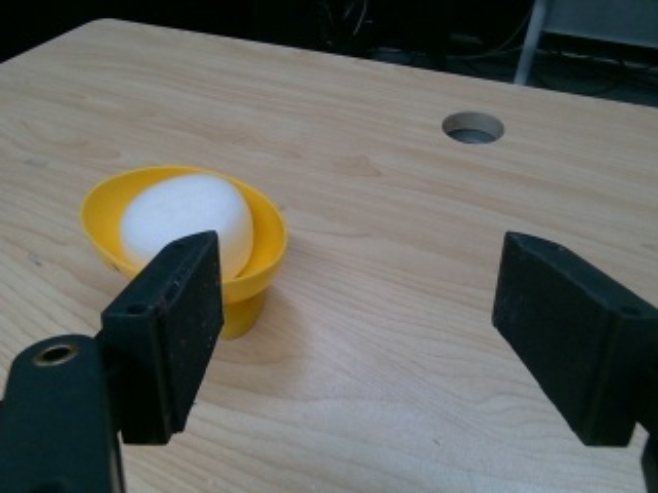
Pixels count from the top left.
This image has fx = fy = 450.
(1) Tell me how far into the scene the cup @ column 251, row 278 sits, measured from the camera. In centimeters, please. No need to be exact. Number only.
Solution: 20
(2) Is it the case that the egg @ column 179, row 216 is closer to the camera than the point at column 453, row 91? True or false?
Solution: True
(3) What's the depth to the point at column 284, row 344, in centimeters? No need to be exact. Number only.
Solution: 24
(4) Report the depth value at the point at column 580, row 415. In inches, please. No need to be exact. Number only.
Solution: 3
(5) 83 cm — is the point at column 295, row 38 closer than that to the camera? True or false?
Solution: False
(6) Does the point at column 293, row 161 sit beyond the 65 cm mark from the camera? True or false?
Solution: False
